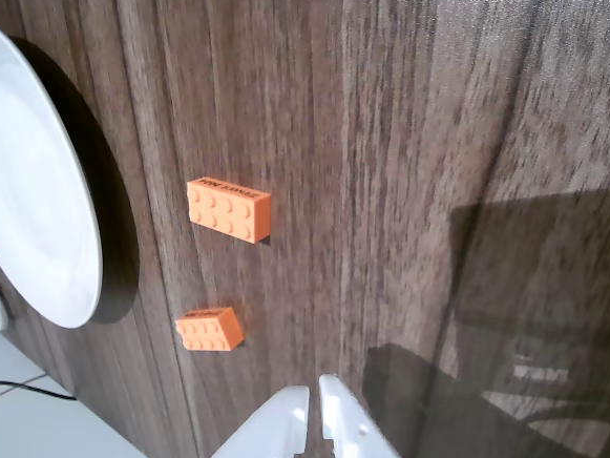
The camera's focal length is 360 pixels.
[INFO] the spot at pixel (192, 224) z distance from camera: 17.1cm
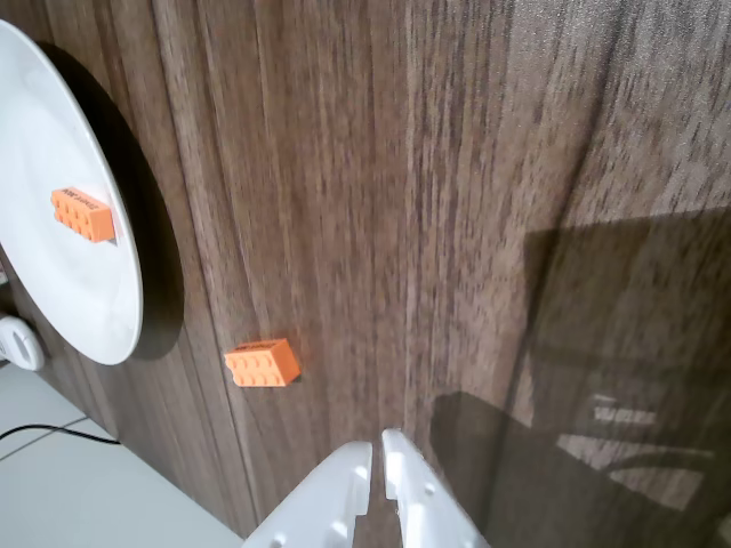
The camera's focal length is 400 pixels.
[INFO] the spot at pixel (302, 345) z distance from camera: 17.1cm
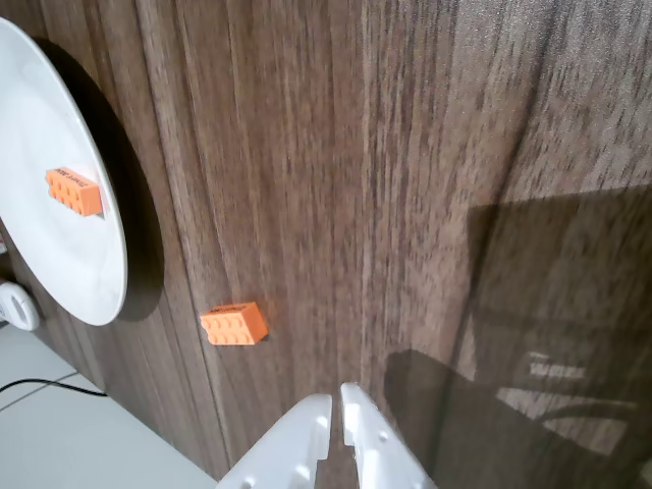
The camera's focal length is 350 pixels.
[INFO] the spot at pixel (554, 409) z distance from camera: 10.8cm
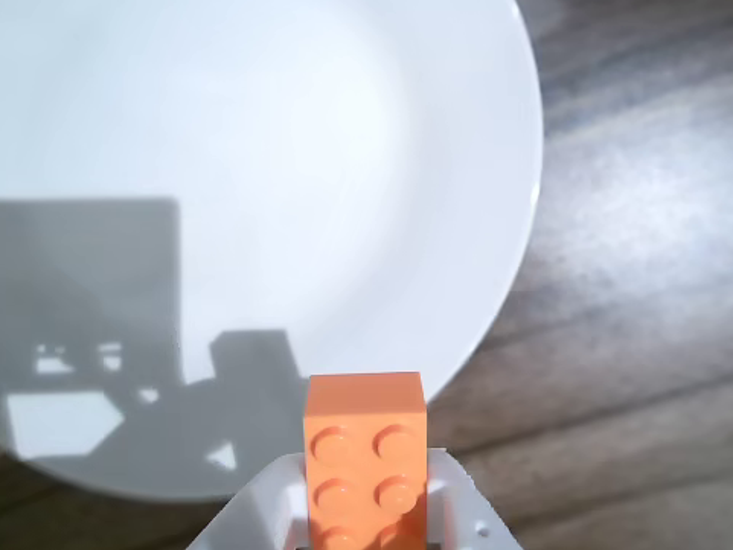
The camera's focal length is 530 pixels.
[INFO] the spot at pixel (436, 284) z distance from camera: 14.6cm
